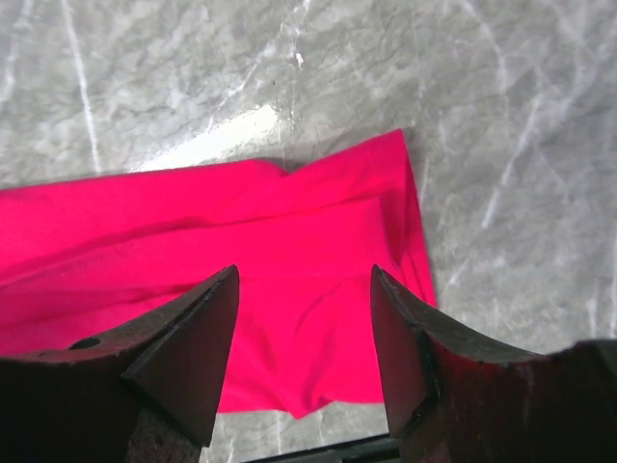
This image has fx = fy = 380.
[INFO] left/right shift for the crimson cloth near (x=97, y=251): 6.4 inches left
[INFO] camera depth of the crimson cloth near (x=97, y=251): 11.4 inches
